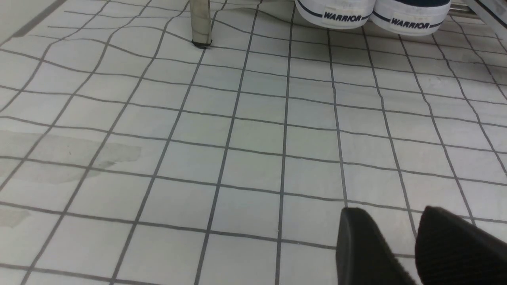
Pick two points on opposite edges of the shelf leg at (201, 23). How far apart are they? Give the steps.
Real span ~ 2.1 cm
Opposite edges: (191, 24), (211, 23)
Span in pixels = sqrt((211 - 191)**2 + (24 - 23)**2) = 20 px
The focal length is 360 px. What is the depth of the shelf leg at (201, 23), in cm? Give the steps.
Distance from the camera = focal length * real span / span in pixels = 360 * 2.1 / 20 = 37.8 cm
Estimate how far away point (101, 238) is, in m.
0.230
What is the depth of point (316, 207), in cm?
26.0
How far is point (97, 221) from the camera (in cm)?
23.9
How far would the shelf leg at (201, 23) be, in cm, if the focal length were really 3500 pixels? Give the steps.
Distance from the camera = focal length * real span / span in pixels = 3500 * 2.1 / 20 = 367.5 cm
